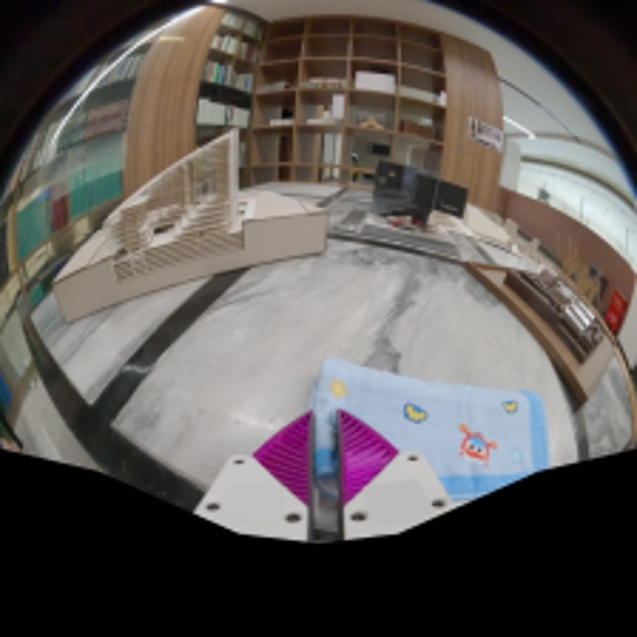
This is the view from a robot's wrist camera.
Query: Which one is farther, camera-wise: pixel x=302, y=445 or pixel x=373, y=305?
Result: pixel x=373, y=305
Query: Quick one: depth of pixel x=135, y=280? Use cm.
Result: 31.7cm
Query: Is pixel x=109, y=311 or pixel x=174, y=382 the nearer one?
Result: pixel x=174, y=382
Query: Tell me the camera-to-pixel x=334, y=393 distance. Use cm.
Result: 20.0cm
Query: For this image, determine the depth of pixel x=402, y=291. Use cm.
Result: 39.5cm
